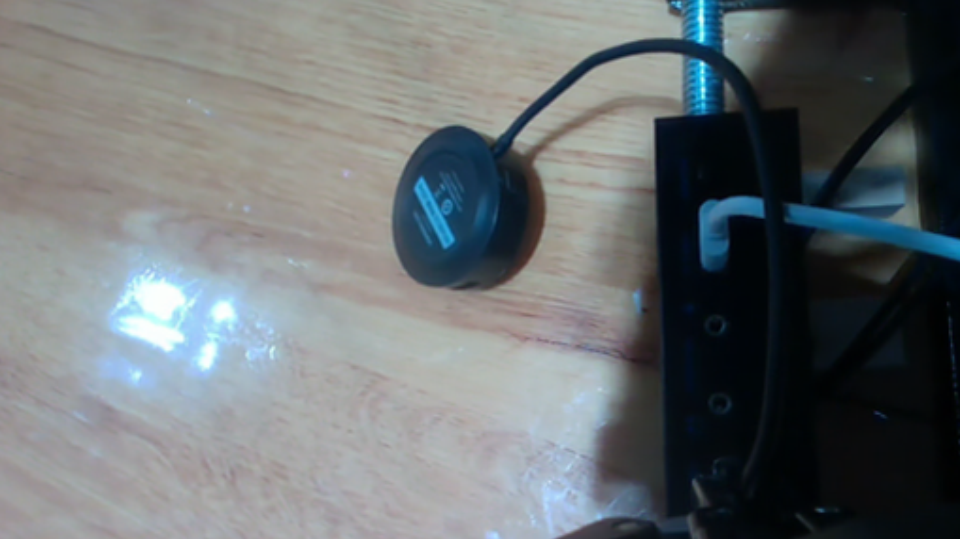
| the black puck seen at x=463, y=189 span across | 52 millimeters |
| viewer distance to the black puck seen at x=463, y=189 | 307 millimeters |
